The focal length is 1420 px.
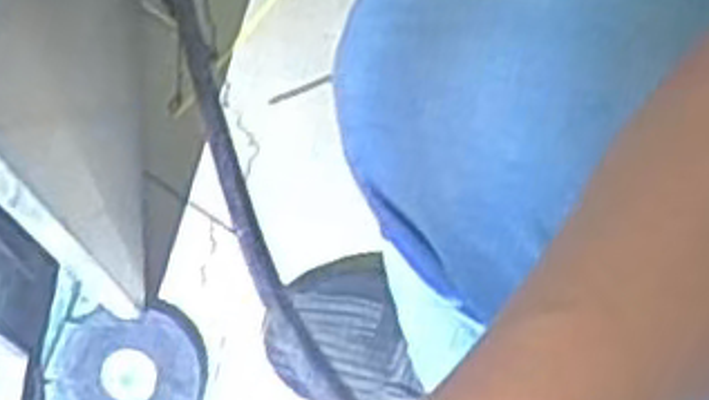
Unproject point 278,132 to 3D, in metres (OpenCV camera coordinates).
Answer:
(-0.056, -0.050, 1.049)

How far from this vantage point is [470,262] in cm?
49.8

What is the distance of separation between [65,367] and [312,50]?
0.297 metres

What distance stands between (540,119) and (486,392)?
0.490ft

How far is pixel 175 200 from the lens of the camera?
102.3cm

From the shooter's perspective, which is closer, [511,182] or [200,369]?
[511,182]

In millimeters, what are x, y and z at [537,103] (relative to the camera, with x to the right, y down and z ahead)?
(59, -31, 459)

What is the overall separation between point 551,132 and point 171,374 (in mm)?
559

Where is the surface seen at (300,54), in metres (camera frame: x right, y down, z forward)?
(-0.040, -0.109, 1.059)

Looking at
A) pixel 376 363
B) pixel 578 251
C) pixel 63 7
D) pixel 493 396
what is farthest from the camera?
pixel 63 7

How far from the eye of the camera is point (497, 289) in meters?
0.499

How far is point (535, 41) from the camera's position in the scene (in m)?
0.464

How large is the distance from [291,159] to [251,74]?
0.234ft

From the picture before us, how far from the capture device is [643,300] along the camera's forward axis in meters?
0.348

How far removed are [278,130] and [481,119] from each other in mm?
595

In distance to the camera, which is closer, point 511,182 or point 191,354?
point 511,182

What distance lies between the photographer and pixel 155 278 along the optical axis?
99.9 centimetres

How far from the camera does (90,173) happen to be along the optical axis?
3.272 feet

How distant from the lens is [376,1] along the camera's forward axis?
507mm

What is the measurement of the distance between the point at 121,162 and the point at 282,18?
0.546ft

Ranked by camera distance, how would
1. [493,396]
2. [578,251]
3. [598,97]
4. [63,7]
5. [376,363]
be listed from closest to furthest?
1. [493,396]
2. [578,251]
3. [598,97]
4. [376,363]
5. [63,7]

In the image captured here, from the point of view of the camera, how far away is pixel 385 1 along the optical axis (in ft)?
1.654

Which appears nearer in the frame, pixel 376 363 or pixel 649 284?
pixel 649 284
